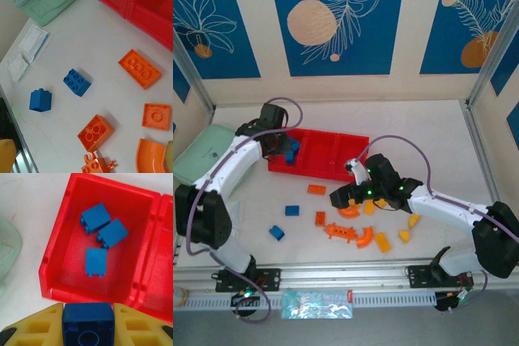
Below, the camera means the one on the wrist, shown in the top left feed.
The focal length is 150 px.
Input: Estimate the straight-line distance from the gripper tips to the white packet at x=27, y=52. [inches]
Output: 16.7in
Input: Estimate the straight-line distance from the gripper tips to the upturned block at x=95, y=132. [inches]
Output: 5.3in
